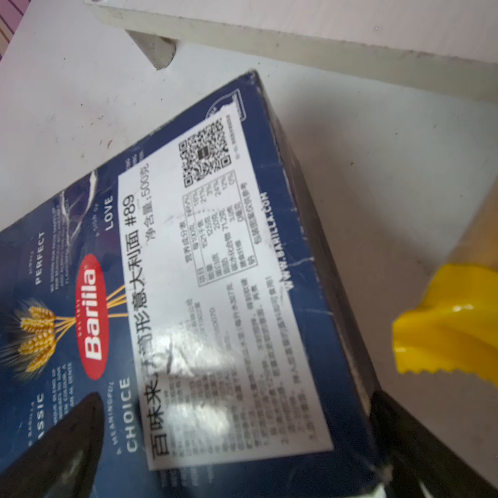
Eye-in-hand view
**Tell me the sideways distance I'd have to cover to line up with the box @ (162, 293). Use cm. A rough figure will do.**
left: 3

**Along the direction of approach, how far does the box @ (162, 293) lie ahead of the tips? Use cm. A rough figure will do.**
3

